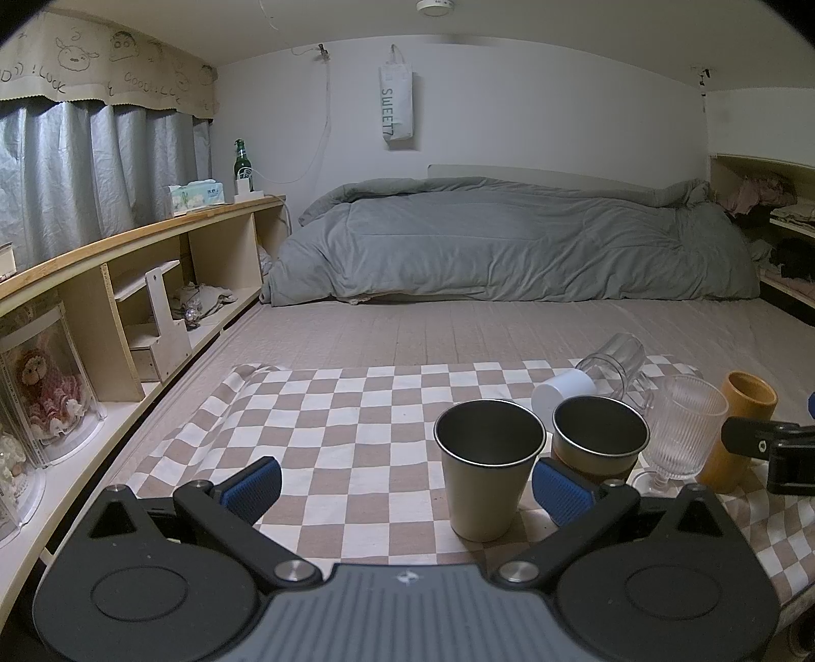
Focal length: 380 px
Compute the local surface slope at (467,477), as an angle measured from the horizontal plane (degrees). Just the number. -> 81
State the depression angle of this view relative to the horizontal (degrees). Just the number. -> 23
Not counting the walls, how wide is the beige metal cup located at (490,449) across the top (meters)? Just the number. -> 0.08
